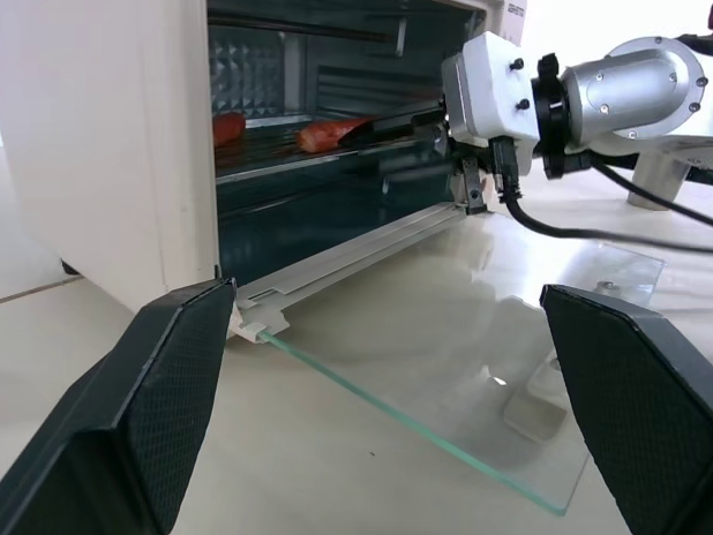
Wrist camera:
Estimate how far from the lens the surface at (615, 454) is. (in mm) A rough figure will do.
=> about 74 mm
How distant is the sausage tray seen at (324, 145) from the door seen at (450, 371) in mm? A rough figure will do.
=> about 193 mm
How much farther from the camera is the surface at (359, 138) than the door seen at (450, 371) in mm? A rough figure will do.
=> about 82 mm
Give the range difference of the surface at (508, 145) relative to the surface at (586, 408). (in mm) A rough figure will do.
=> about 160 mm
Would you say the sausage tray seen at (324, 145) sits under 180 mm away from the camera?
=> no
Which one is deeper in the image, the surface at (478, 272) or the surface at (588, 107)?
=> the surface at (478, 272)
The surface at (479, 63) is less than 100 mm from camera, true?
=> no
